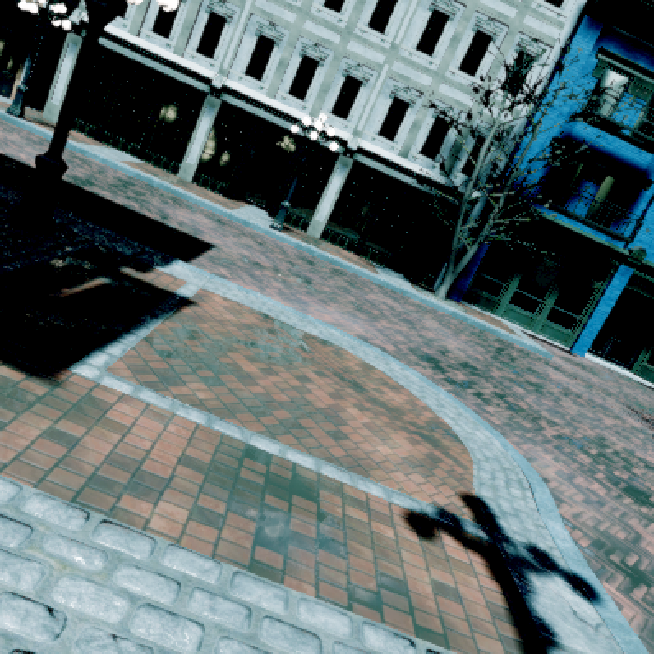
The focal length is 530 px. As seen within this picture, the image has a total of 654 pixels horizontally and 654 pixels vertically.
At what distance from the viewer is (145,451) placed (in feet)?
10.5

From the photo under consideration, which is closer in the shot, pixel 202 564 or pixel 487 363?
pixel 202 564

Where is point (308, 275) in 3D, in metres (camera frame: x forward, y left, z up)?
(11.86, 0.44, 1.19)

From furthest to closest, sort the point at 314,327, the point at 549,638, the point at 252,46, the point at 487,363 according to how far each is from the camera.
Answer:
the point at 252,46 → the point at 487,363 → the point at 314,327 → the point at 549,638

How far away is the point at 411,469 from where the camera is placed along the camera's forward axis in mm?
4568

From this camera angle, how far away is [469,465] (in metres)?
5.40

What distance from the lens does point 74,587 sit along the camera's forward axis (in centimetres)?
215

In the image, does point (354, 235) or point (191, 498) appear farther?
point (354, 235)

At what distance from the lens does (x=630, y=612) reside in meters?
4.23

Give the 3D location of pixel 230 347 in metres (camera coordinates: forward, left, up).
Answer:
(5.33, 0.98, -0.20)

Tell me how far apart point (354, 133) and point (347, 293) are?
8424 millimetres

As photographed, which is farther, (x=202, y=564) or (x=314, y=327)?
(x=314, y=327)

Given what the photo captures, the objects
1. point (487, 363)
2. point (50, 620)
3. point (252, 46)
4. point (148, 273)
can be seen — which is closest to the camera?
point (50, 620)

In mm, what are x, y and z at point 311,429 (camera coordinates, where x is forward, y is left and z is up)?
(4405, 135, -842)

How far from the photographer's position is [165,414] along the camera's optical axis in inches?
144

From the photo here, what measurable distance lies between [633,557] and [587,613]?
77.2 inches

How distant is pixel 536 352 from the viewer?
16.1 meters

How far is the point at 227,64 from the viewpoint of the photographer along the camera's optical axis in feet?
56.6

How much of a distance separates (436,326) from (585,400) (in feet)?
12.0

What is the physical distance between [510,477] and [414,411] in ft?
4.13

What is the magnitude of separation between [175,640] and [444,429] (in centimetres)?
449

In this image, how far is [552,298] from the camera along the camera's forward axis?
750 inches

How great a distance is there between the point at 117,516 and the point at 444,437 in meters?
4.05
